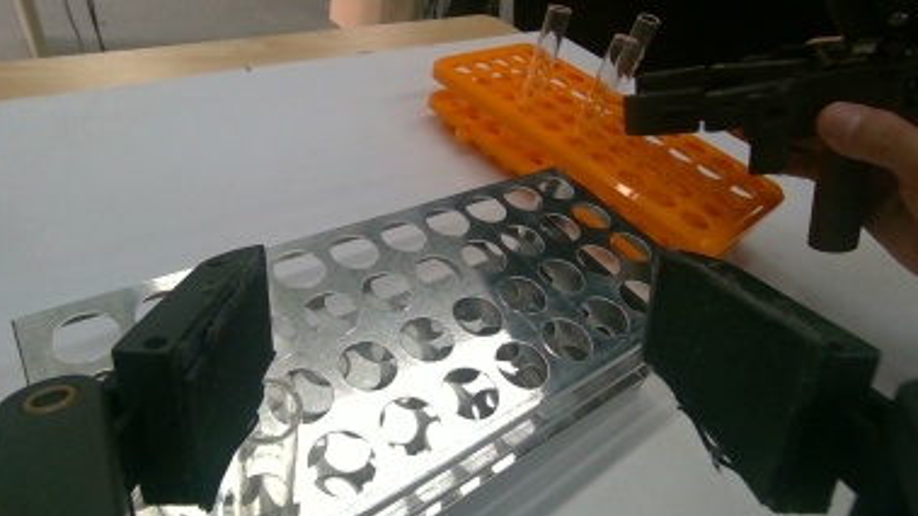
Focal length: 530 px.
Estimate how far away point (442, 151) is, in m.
0.405
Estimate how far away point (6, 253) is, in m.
0.264
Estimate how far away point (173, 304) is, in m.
0.074
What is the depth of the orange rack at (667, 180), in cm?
36.2
